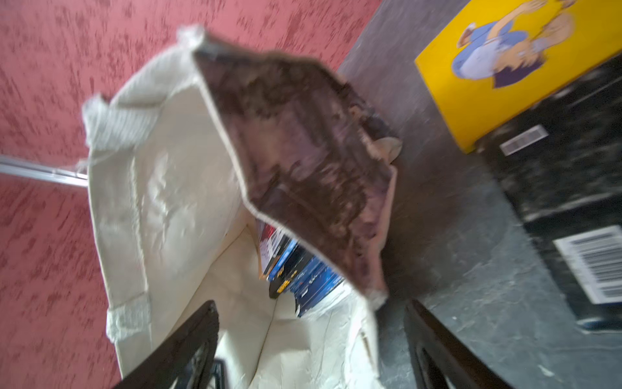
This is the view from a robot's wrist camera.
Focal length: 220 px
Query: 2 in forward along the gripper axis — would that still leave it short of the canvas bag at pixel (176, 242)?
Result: Yes.
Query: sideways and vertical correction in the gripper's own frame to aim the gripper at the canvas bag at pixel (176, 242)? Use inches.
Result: 5.5 in to the left / 2.4 in down.
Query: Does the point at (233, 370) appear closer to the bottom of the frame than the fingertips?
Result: Yes.
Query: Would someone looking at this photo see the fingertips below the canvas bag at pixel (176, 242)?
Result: Yes.
